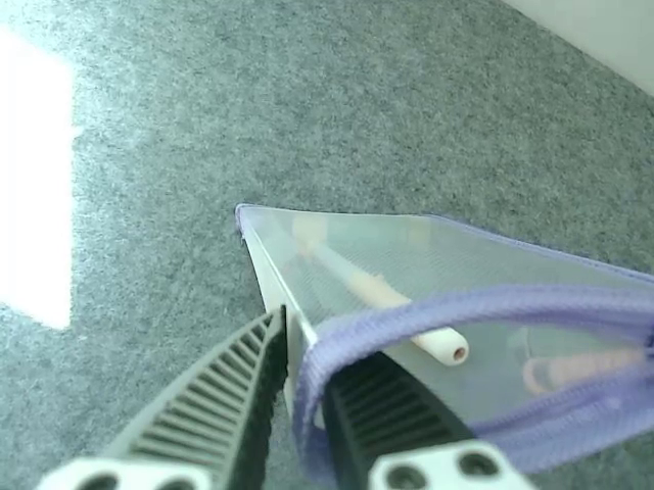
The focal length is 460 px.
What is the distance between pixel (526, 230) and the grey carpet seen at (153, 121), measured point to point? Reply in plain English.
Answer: Measured in 3D, the distance from pixel (526, 230) to the grey carpet seen at (153, 121) is 27.7 centimetres.
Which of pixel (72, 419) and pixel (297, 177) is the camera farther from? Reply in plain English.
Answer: Of the two, pixel (72, 419) and pixel (297, 177), the farther is pixel (297, 177).
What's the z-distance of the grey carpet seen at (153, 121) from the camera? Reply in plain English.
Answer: The z-distance from the camera to the grey carpet seen at (153, 121) is 29.8 centimetres.
